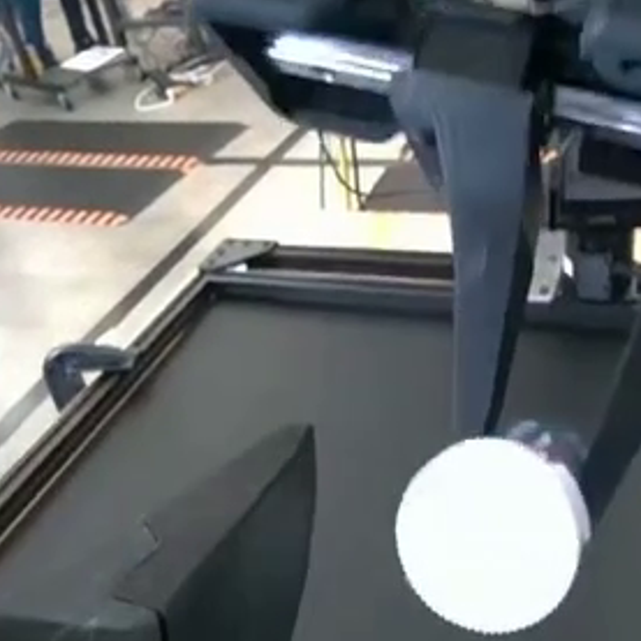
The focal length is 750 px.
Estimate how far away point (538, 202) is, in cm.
16.6
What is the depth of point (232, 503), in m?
0.08
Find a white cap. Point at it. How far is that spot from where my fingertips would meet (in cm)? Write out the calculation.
Where the fingertips would meet: pixel (485, 457), depth ~ 11.0 cm
White cap: pixel (494, 514), depth ~ 10.5 cm
Ahead = object depth - fingertip depth = 10.5 - 11.0 = -0.5 cm
Right of the fingertips ~ 0.1 cm
Down from the fingertips ~ 0.7 cm
Total distance = sqrt(ahead**2 + right**2 + down**2) = sqrt((-0.5)**2 + 0.1**2 + 0.7**2) = 0.9 cm
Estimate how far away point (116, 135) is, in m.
3.50
